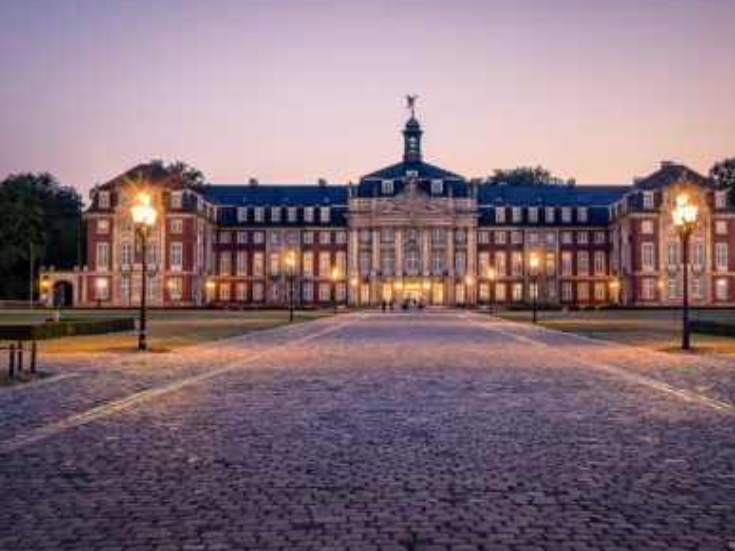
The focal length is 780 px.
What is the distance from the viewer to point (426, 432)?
382 inches

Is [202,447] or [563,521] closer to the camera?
[563,521]

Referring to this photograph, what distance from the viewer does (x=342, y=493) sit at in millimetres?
6829

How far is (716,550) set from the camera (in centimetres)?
520

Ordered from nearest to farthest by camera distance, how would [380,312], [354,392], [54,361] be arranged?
[354,392] → [54,361] → [380,312]

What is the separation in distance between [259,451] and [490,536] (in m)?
3.74

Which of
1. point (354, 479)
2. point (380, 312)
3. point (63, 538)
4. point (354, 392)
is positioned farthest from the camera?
point (380, 312)

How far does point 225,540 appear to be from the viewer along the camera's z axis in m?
5.61

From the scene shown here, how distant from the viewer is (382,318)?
5614cm

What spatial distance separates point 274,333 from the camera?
1340 inches

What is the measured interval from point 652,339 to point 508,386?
15837 mm

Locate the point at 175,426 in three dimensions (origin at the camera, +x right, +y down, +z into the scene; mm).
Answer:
(-2469, 1952, 10361)

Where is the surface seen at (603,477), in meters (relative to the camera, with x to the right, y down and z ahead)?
(2.20, 1.89, 7.23)

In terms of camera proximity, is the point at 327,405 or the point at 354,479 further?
the point at 327,405

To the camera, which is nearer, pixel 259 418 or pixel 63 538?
pixel 63 538

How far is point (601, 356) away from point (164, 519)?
17199 millimetres

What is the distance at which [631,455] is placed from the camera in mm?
8258

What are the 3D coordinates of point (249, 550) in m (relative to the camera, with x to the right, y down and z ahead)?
(-0.79, 1.85, 5.40)

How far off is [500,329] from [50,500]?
105 ft

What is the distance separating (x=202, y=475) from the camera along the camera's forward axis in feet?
24.7

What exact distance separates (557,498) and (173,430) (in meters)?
5.36

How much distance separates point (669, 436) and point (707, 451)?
2.98 feet

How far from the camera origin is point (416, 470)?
7658 millimetres
